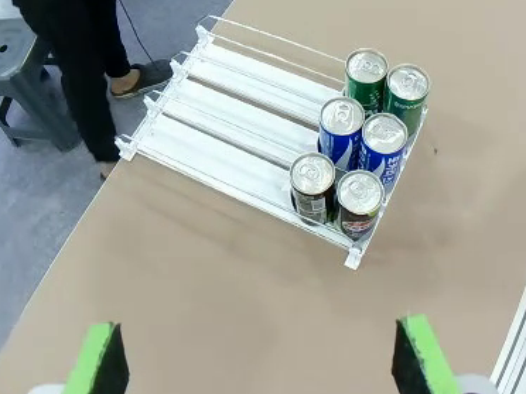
Question: If the blue can near column 386, row 137 is the target, which direction of camera turn would worsen the aim, right or left?
Answer: Left

Question: A caption banner slides in from one edge of the photo. From which edge, bottom or top, must it come to cover the blue can near column 386, row 137 before the green can near column 366, row 64?
Answer: Bottom

Question: Rotate the picture 90 degrees clockwise: which edge, bottom or top, is the blue can near column 386, row 137 now closer to?
Answer: Bottom

